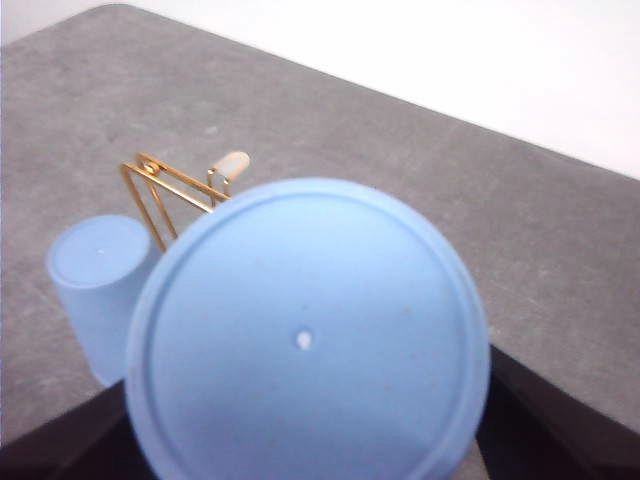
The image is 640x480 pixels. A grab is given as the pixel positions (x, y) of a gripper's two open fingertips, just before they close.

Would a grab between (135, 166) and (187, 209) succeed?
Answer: No

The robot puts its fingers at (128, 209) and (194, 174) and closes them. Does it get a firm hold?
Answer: Yes

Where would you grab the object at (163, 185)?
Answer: [[165, 243], [208, 176]]

